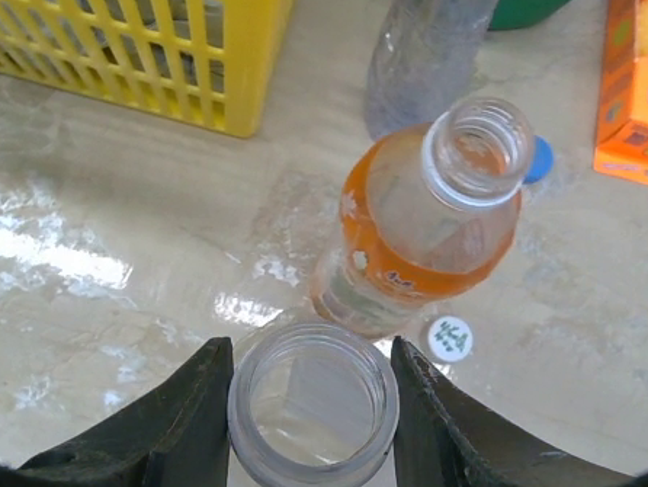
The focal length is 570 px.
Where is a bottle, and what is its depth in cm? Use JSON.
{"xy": [430, 198], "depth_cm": 17.1}
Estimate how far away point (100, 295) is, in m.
0.351
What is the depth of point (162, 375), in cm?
34.5
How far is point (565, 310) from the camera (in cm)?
37.9
